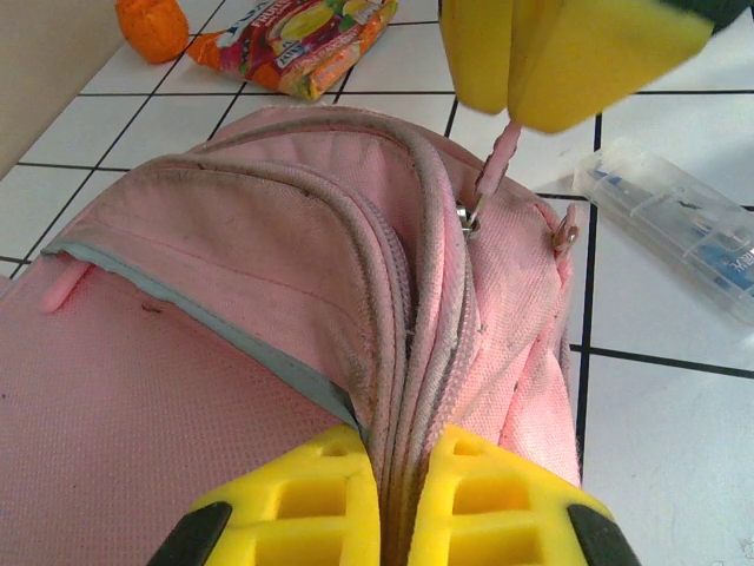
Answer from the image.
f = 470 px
From the camera's view, which side of the colourful snack packet at pixel (291, 46), left or right, is farther from the gripper?
Left
If the colourful snack packet at pixel (291, 46) slid a bit rightward in the camera's view, would the room between it and the gripper become larger or smaller?
Smaller
